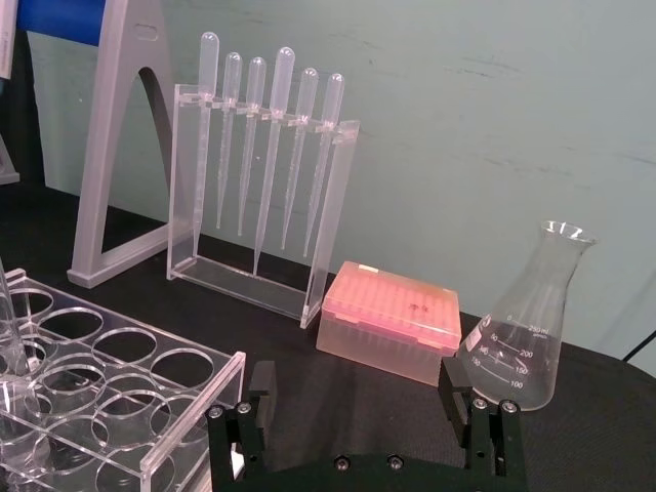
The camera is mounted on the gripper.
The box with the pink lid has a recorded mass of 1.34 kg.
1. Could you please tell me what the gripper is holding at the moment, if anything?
It isn't holding anything.
2. Range to the empty conical flask located at <522, 338>? In centimetres, please.
31.9
3. What's the distance from my viewpoint to the pink tip box located at <390, 319>? In centimetres, please.
32.7
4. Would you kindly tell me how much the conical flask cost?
I can't tell from the photo.
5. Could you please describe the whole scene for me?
Several pieces of lab equipment stand on a dark surface in front of a pale grey-green wall. There is a clear rack with round holes on the left, an upright clear stand holding plastic droppers behind it, and a pink-lidded box beside a glass conical flask on the right. The black jaws of a gripper reach in from the bottom edge.
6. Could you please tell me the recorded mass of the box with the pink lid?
1.34 kg
